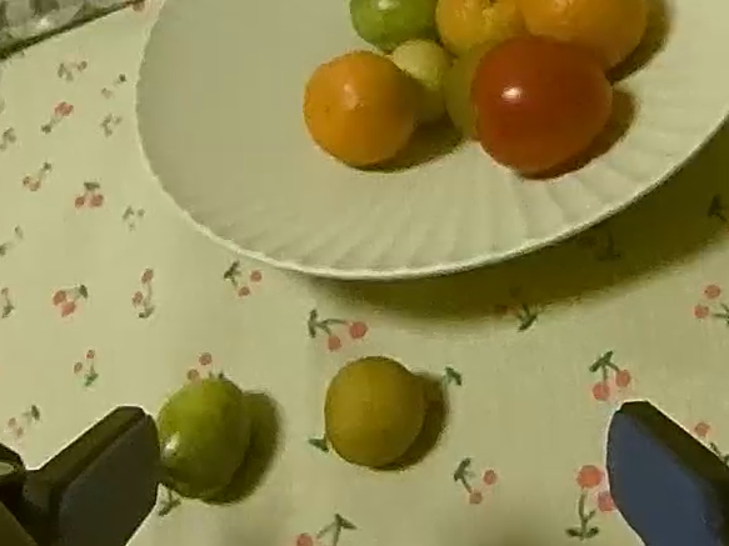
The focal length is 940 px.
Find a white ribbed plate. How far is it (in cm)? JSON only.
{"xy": [285, 209], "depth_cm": 27.2}
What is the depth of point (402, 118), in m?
0.276
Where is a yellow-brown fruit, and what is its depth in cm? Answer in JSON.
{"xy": [373, 411], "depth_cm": 23.7}
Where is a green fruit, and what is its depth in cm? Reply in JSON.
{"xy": [204, 435], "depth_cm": 24.9}
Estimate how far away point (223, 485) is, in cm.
25.2
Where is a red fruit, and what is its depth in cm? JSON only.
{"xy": [539, 104], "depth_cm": 24.1}
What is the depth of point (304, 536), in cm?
24.1
